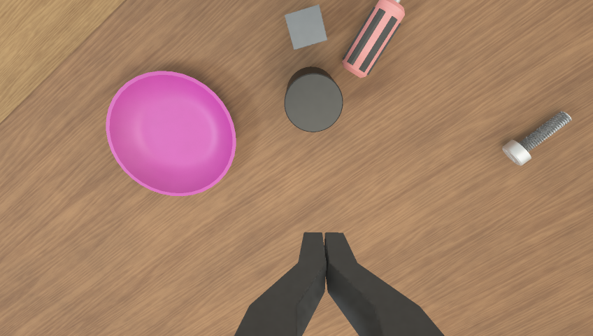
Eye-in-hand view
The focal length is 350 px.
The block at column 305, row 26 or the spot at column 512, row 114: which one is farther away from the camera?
The spot at column 512, row 114.
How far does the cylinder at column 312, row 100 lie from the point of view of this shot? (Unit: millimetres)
254 millimetres.
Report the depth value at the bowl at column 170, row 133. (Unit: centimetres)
31.7 centimetres.
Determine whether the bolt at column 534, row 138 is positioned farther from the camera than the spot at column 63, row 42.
No.
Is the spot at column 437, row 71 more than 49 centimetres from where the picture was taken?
No.
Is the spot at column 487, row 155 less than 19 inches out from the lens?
Yes.
